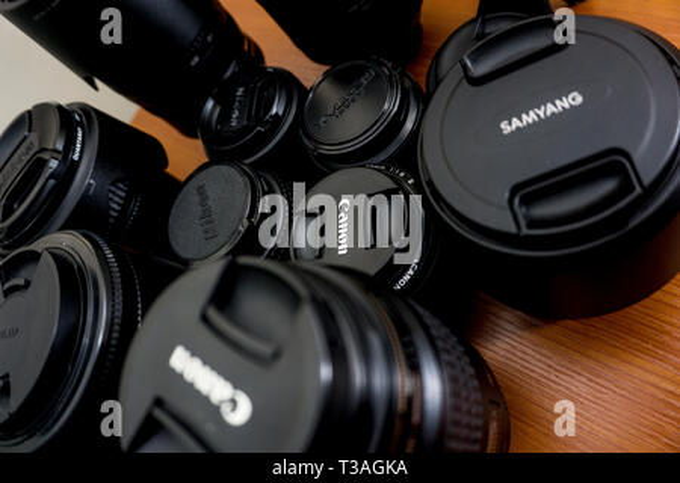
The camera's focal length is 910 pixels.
Farther one, the spot at pixel (x=578, y=186) or the spot at pixel (x=523, y=353)?

The spot at pixel (x=523, y=353)

Can you tell how far the black camera lens at (x=302, y=370) is from the camera? (in m)

Approximately 0.262m

How far away does the spot at pixel (x=470, y=100) sit from the point where this was shot? (in m)

Approximately 0.354m

If I'm looking through this camera, how far away is the spot at pixel (x=340, y=233)? (in m)

Approximately 0.383m

